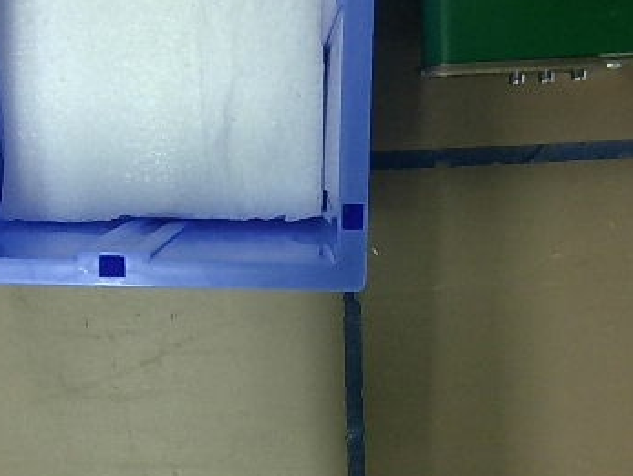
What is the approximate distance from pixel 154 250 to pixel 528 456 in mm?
270

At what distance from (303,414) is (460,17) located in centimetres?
23.2

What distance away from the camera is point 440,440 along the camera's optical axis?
19.18 inches

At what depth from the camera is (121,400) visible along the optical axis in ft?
1.566

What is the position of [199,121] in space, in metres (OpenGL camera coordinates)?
(-0.059, 0.059, -0.429)

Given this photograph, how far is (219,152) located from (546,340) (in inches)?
8.37

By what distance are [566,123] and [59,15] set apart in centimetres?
27.2

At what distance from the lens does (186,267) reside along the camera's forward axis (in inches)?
12.99

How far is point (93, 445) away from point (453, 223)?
24.2 cm

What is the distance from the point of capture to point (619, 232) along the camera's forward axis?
47.9cm

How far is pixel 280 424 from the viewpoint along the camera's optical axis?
482 mm

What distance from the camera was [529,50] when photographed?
0.393 m

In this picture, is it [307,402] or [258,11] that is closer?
[258,11]

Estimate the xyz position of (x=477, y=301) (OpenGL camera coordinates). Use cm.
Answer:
(9.0, -3.6, -48.0)

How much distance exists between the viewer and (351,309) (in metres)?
0.477

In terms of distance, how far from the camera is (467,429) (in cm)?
48.7

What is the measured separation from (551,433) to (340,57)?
27.4cm

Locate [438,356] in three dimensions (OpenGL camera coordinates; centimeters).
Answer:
(6.9, -6.8, -48.2)

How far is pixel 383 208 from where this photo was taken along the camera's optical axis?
472mm

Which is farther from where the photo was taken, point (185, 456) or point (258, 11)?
point (185, 456)

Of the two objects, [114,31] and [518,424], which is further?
[518,424]
